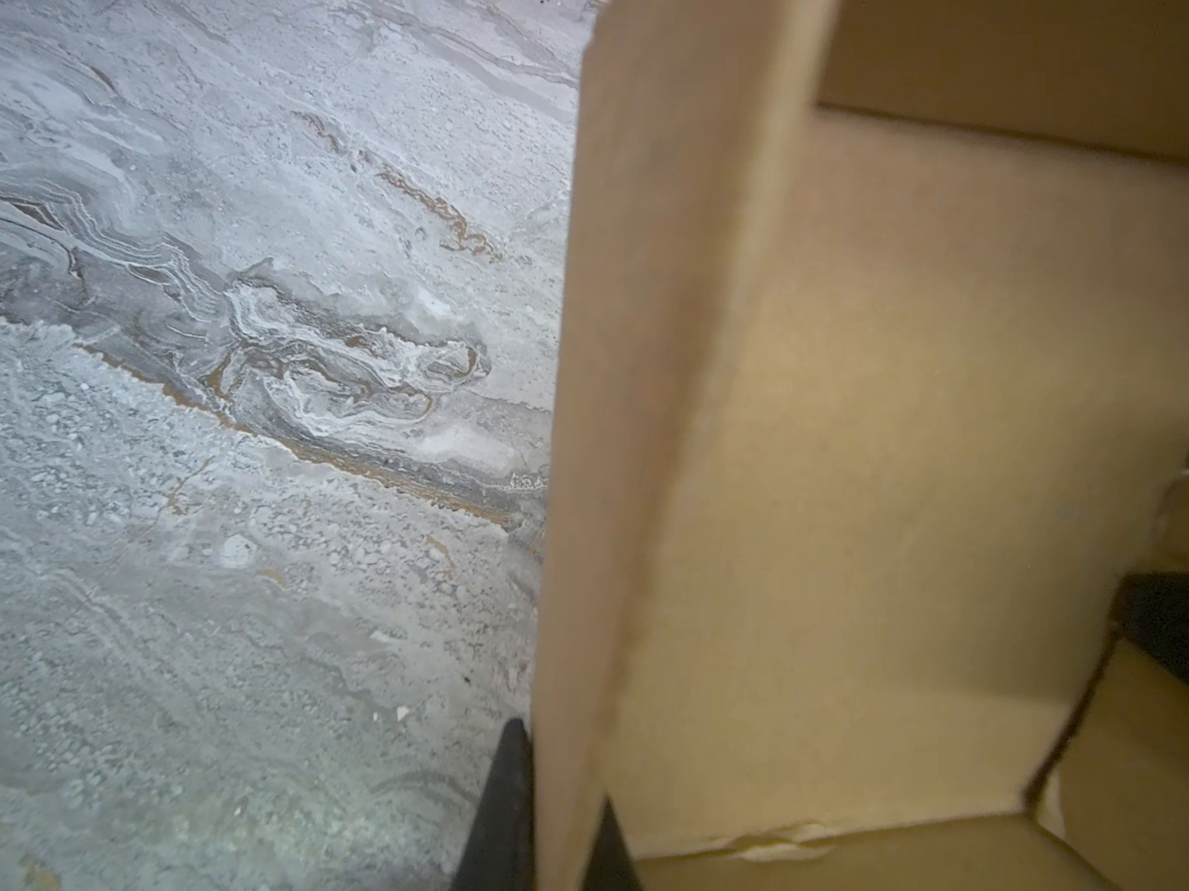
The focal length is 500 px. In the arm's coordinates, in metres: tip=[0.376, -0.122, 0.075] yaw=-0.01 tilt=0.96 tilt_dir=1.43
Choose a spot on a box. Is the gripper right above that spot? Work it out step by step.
Box: pixel (921, 239)
Going straight down, the gripper lands at: (506, 735)
Error right in the picture: about 0.086 m
Error up in the picture: about 0.100 m
Picture right, in the arm's axes = (cos(yaw), sin(yaw)) = (cos(-0.01), sin(-0.01)) = (1.000, -0.010)
Picture up, in the arm's axes = (-sin(yaw), cos(yaw)) = (0.010, 1.000)
Move = error right * picture right + error up * picture up = 0.086 * (1.000, -0.010) + 0.100 * (0.010, 1.000) = (0.087, 0.099) m
Goal = tip + move = (0.376, -0.122) + (0.087, 0.099) = (0.463, -0.023) m
Distance to move = sqrt(0.087^2 + 0.099^2) = 0.132 m
Lined up (within 0.02 m)? 0.132 >= 0.02, so no
